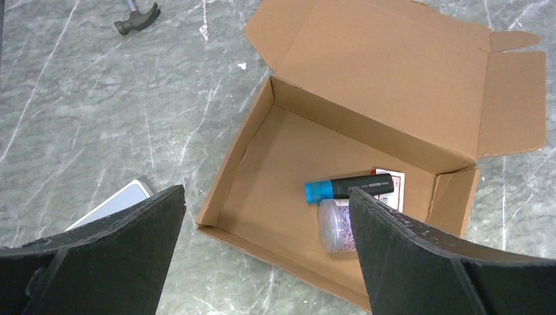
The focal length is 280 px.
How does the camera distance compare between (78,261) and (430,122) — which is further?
(430,122)

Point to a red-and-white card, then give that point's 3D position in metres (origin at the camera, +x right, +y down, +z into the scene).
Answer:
(397, 178), at (0.151, 0.024, 0.353)

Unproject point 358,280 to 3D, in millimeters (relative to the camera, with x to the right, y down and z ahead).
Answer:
(97, 145, 337)

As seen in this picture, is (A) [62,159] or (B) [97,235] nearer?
(B) [97,235]

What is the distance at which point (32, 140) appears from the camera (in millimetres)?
358

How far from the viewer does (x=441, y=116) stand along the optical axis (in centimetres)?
33.5

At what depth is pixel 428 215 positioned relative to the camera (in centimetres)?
35.7

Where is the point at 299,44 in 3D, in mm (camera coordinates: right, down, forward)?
(28, -143, 352)

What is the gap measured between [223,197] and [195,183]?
1.74 inches

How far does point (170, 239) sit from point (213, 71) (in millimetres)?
309

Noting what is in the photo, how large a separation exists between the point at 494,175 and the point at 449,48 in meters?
0.183

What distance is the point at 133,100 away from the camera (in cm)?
37.7

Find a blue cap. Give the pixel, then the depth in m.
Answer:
(319,192), 0.340 m

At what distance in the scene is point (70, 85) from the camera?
0.377m

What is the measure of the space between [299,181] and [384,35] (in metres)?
0.224

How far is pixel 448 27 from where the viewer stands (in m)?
0.403

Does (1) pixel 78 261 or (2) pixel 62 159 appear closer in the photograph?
(1) pixel 78 261

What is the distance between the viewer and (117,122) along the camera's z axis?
369 millimetres

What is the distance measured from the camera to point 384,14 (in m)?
0.385

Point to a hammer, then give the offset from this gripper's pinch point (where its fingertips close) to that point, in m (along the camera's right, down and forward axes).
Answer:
(138, 18), offset (-0.188, -0.213, 0.242)
